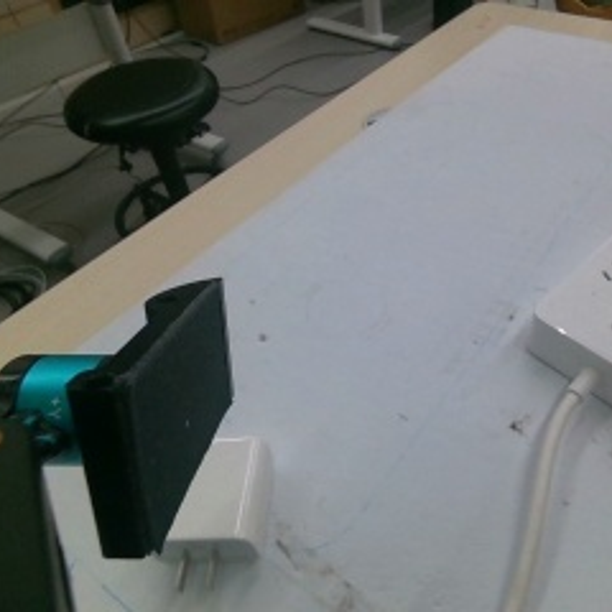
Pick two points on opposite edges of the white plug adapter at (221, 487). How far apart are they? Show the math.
Physical size: about 4.9 cm
Endpoints: (211, 556), (229, 440)
Size in pixels = sqrt((229 - 211)^2 + (556 - 440)^2) = 117 px
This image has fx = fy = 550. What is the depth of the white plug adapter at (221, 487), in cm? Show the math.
Depth = focal length * physical size / size in pixels = 550 * 4.9 / 117 = 23.0 cm
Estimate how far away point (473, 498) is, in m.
0.251
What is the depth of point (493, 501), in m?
0.249
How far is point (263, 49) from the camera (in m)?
2.550
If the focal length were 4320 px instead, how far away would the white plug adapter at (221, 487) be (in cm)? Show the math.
Depth = focal length * physical size / size in pixels = 4320 * 4.9 / 117 = 180.9 cm
